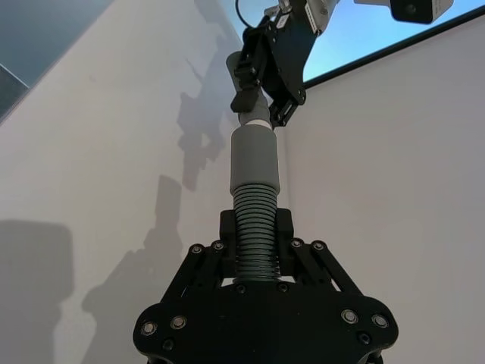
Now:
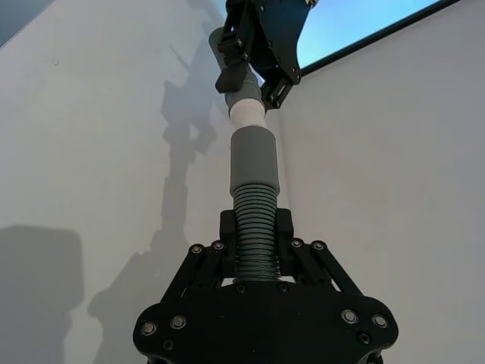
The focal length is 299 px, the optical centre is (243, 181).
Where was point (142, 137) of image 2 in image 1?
[160, 145]
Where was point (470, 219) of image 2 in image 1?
[460, 233]
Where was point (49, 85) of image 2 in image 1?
[87, 98]
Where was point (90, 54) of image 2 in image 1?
[119, 70]
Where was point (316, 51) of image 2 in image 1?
[323, 65]
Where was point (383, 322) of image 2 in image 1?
on the gripper
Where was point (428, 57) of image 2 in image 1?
[429, 76]
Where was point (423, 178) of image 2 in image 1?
[418, 192]
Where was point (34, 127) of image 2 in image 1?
[74, 135]
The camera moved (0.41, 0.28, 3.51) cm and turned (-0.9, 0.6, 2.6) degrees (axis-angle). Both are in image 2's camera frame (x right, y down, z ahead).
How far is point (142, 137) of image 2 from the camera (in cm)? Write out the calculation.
In image 1: (160, 145)
Lens distortion: small
With the camera's turn undone = (160, 145) rotated by (0.9, -0.6, -2.6) degrees = (155, 144)
Parallax in x = 155 − 142 = 13 px
Pixels from centre = 155 − 243 = -88 px
Depth = (focal length × move right − pixels from centre × move ahead) ÷ parallax = (299 × 0.41 − (-88) × 3.51) ÷ 13 = (122.59 − (-308.88)) ÷ 13 = 431.47 ÷ 13 = 33.2 cm
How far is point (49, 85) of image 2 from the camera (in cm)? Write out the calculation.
In image 1: (87, 98)
Lens distortion: small
With the camera's turn undone = (87, 98) rotated by (0.9, -0.6, -2.6) degrees = (79, 100)
Parallax in x = 79 − 49 = 30 px
Pixels from centre = 79 − 243 = -164 px
Depth = (focal length × move right − pixels from centre × move ahead) ÷ parallax = (299 × 0.41 − (-164) × 3.51) ÷ 30 = (122.59 − (-575.64)) ÷ 30 = 698.23 ÷ 30 = 23.3 cm
